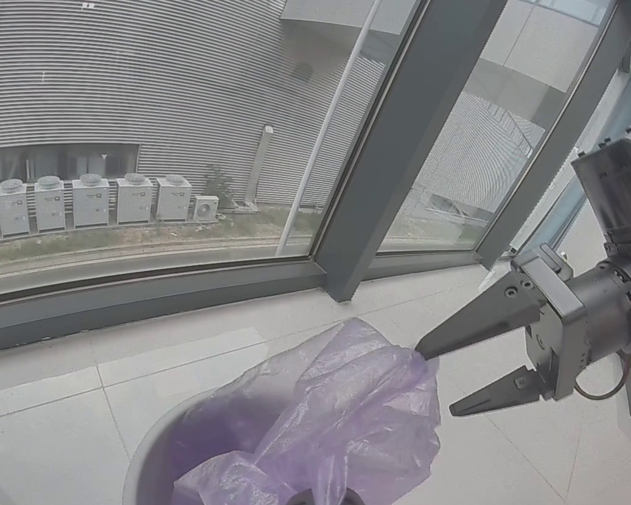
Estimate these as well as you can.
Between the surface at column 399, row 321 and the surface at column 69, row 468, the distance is 87.4 centimeters.
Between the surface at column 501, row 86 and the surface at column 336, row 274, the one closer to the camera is the surface at column 336, row 274.
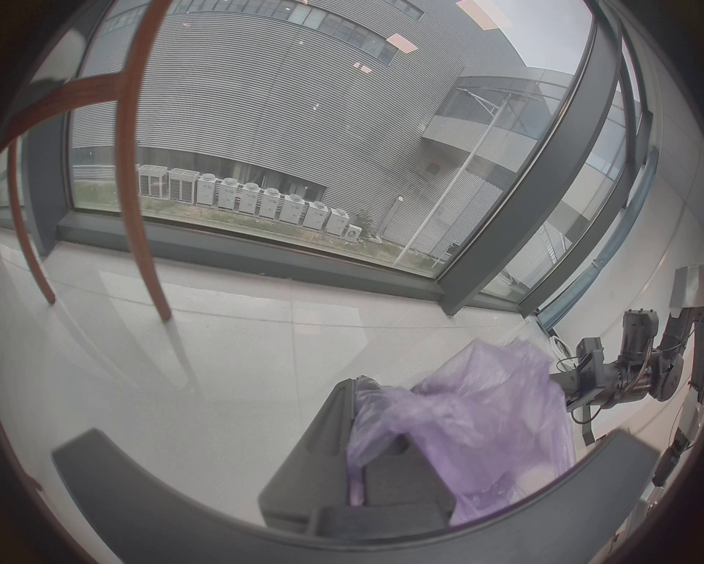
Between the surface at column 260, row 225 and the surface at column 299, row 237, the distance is 11.2 centimeters.
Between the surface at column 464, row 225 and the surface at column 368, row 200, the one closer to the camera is the surface at column 368, row 200.
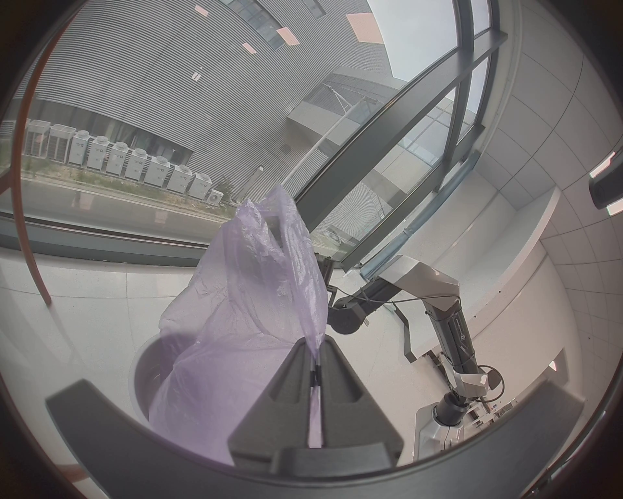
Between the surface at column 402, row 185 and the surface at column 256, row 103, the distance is 147.8 centimeters.
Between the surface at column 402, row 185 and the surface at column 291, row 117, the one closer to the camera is the surface at column 291, row 117.
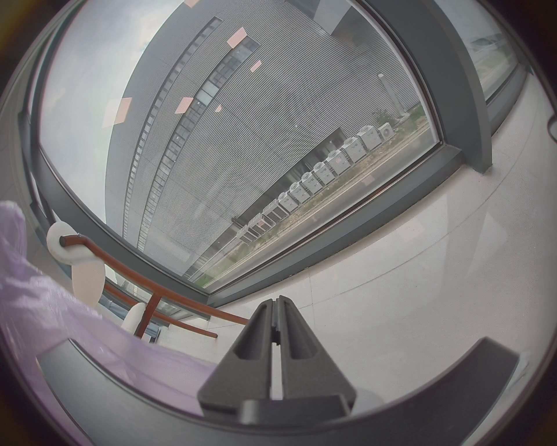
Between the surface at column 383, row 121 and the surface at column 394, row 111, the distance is 4.2 centimeters.
